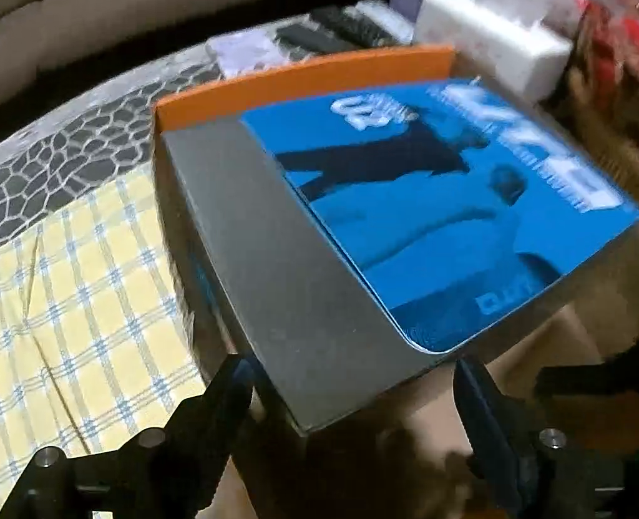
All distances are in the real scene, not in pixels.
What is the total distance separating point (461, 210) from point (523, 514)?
0.125 metres

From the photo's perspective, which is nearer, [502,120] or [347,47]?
[502,120]

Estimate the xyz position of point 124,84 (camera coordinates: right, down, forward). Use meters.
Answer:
(-0.242, -0.212, 0.394)

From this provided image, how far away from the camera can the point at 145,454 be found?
70 millimetres

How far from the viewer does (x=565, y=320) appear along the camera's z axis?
0.238 metres

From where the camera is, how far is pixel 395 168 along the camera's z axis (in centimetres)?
17.0

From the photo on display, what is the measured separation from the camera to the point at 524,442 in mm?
69

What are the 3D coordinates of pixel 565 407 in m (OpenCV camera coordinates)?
(0.155, 0.095, 0.197)

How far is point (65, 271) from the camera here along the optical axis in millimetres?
254

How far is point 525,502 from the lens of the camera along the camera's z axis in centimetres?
5.8

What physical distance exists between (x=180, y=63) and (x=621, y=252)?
49.2 centimetres

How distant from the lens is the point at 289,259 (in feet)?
0.451

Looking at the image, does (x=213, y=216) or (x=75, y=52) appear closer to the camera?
(x=213, y=216)

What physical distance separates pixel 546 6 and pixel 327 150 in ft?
1.142

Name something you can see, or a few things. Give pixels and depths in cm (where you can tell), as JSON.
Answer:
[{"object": "open orange carton", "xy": [306, 75], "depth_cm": 22.8}, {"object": "white tissue box", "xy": [487, 42], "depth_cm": 33.2}, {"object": "tabletop", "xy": [12, 310]}]

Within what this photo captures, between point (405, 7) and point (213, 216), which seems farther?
point (405, 7)

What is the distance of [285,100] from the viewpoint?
0.765 ft

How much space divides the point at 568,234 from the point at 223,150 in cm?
16.6
